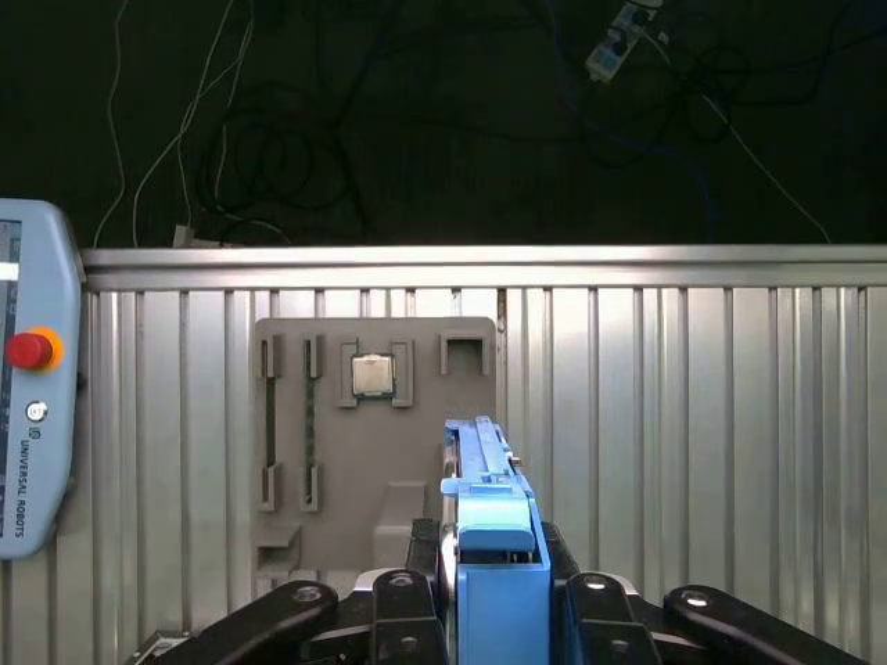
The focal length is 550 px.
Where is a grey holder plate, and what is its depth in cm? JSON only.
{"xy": [417, 417], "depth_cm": 47.0}
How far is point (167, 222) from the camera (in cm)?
132.0
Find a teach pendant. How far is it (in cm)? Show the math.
Pixel: (28, 389)
Endpoints: (42, 201), (42, 546)
Span in pixels = 546 - 201 = 345 px
Physical span ≈ 28.5 cm
Depth = focal length * physical span / span in pixels = 550 * 28.5 / 345 = 45.4 cm
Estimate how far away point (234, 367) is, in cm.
48.0
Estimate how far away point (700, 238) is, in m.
1.321
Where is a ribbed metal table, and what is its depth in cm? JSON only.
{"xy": [693, 417], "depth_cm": 48.0}
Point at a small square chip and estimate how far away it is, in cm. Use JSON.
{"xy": [372, 376], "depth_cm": 45.9}
